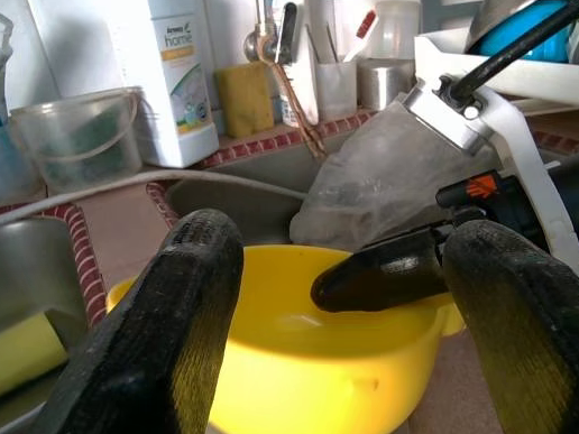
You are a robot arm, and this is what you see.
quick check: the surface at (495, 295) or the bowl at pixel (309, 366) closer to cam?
the surface at (495, 295)
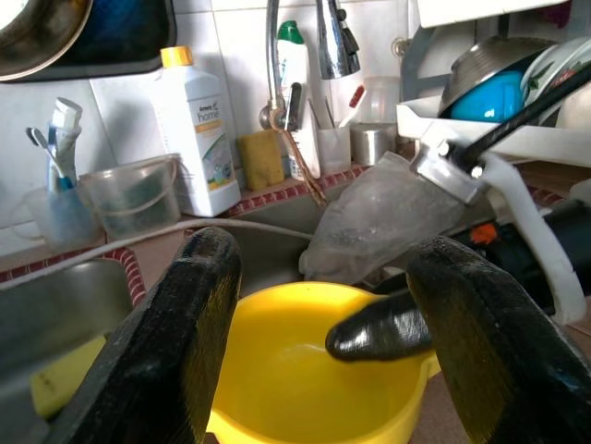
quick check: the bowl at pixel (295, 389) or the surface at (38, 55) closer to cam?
the bowl at pixel (295, 389)
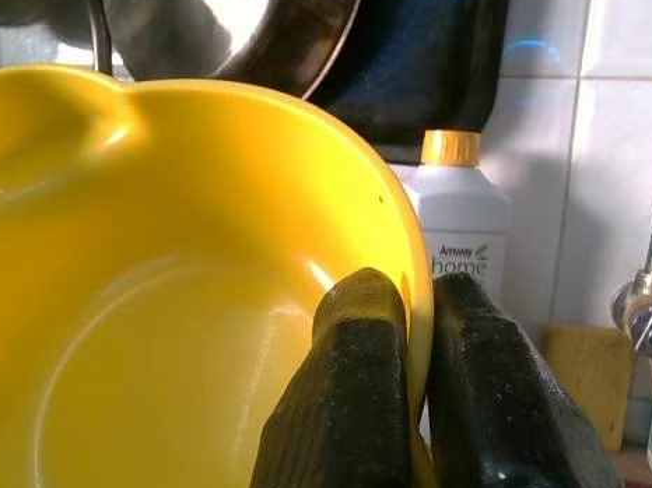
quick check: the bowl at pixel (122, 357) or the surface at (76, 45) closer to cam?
the bowl at pixel (122, 357)
